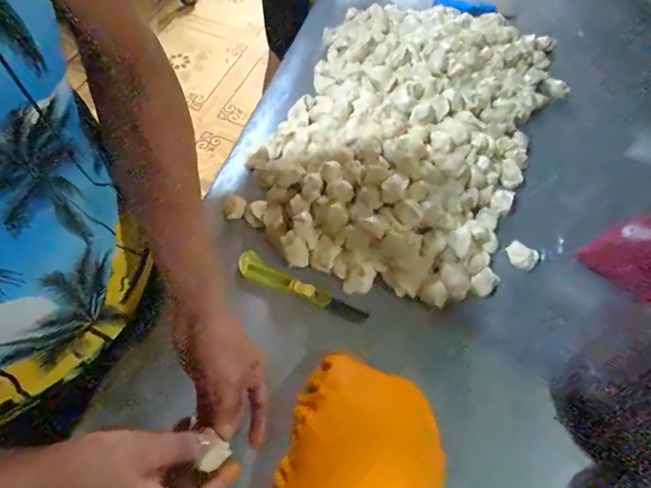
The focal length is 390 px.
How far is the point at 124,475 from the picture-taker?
0.33 metres

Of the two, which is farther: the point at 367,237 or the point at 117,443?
the point at 367,237

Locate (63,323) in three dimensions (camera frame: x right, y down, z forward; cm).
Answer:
(-23.8, 7.2, 35.5)

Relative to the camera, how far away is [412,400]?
17.76 inches

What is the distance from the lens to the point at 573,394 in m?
0.48

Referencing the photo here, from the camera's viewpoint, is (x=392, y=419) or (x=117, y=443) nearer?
(x=117, y=443)

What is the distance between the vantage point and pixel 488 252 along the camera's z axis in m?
0.56

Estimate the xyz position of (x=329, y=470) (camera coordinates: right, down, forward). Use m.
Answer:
(0.004, 0.247, 0.425)

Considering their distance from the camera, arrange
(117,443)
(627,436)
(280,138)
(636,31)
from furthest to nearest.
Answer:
(636,31) > (280,138) > (627,436) > (117,443)

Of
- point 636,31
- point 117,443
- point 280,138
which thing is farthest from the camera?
point 636,31

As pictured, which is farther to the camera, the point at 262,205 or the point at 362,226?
the point at 262,205

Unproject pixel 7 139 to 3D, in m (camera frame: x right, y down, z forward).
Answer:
(-0.208, -0.069, 0.257)

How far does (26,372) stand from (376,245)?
411 mm

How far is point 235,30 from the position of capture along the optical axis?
1971 mm

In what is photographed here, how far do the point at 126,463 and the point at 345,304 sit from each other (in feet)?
0.95

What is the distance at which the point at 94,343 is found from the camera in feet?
1.42

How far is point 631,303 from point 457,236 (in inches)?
8.80

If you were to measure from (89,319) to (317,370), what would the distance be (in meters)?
0.25

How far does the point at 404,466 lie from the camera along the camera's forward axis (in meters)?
0.42

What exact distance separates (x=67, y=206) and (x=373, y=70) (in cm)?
49.2

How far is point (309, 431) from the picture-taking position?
17.24 inches

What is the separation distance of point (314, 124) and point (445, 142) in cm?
20.1

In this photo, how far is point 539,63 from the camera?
737mm
